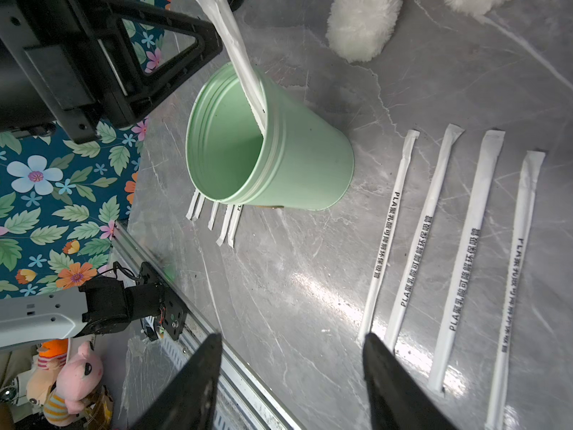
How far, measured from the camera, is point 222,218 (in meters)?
0.428

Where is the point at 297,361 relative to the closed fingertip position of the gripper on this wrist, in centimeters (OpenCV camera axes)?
(1.6, 13.4, 23.0)

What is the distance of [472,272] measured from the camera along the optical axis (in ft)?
0.724

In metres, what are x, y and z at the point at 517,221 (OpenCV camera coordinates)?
(0.193, 0.005, 0.204)

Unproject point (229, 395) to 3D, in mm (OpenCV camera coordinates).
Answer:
(-92, 274, 397)

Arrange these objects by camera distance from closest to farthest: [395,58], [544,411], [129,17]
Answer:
[129,17]
[544,411]
[395,58]

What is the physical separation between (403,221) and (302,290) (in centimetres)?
15.1

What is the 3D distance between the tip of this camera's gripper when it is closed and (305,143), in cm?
15.2

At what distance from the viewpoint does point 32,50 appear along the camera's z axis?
10.9cm

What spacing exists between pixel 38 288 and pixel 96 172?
33.2 centimetres

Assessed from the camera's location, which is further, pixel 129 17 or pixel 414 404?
pixel 129 17

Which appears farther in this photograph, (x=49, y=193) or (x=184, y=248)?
(x=49, y=193)

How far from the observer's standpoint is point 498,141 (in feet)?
0.697

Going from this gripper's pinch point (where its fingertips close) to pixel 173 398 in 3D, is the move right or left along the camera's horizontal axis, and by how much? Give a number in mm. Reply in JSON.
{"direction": "left", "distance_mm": 32}

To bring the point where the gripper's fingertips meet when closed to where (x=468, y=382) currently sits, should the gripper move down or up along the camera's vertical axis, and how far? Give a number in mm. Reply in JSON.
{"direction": "down", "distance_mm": 91}

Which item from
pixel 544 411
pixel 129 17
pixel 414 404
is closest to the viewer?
pixel 414 404

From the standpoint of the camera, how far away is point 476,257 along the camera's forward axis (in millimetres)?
219

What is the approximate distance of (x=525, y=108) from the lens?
203 mm

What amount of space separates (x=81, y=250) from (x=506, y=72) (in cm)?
94.0

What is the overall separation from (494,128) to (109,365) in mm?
961

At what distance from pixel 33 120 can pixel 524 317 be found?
1.232 ft

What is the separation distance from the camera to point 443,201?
23.6 cm

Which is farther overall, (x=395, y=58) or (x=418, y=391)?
(x=395, y=58)

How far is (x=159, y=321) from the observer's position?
1.725 ft

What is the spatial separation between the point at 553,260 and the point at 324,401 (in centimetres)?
26.7

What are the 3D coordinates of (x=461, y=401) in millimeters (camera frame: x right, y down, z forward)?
(158, 157, 223)

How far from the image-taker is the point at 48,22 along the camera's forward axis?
0.380 ft
